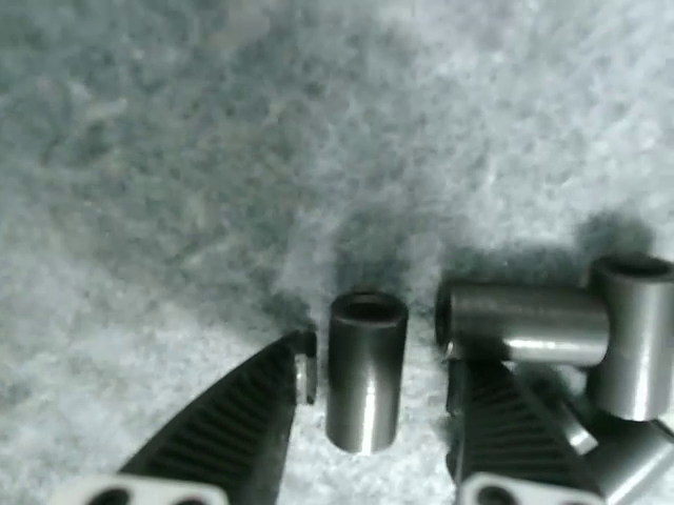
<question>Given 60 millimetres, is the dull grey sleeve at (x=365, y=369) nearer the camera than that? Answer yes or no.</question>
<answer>no</answer>
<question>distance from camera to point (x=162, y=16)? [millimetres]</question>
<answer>101 millimetres or so.</answer>
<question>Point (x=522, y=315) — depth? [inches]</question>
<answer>The depth is 4.2 inches.</answer>
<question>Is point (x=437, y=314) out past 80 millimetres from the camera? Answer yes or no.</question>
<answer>yes</answer>
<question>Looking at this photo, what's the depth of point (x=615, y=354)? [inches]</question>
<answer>4.2 inches, roughly.</answer>
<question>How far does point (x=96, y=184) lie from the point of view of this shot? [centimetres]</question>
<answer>11.1 centimetres or so.</answer>
